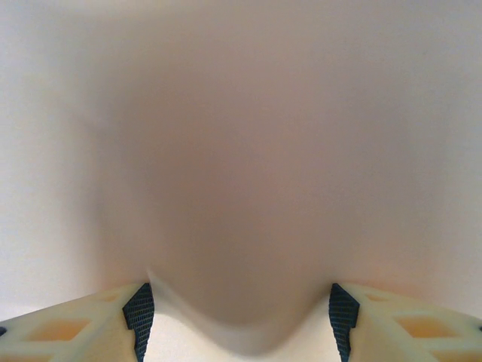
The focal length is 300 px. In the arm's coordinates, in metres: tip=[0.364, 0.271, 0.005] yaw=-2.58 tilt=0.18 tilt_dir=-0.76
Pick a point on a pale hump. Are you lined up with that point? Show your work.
Pale hump: pixel (241, 302)
Spot straight below the gripper: (243, 296)
Error right in the image ≈ 0.000 m
Error up in the image ≈ -0.001 m
Image right, in the arm's axes = (cos(yaw), sin(yaw)) = (cos(-2.58), sin(-2.58)) = (-0.846, -0.533)
Image up, in the arm's axes = (-sin(yaw), cos(yaw)) = (0.533, -0.846)
Move = error right × image right + error up × image up = 0.000 × (-0.846, -0.533) + (-0.001) × (0.533, -0.846) = (-0.001, 0.001) m
Target = tip + move = (0.364, 0.271) + (-0.001, 0.001) = (0.363, 0.272) m
Distance to move = √((-0.001)² + 0.001²) = 0.001 m
Lined up (within 0.02 m)? 0.001 < 0.02, so yes
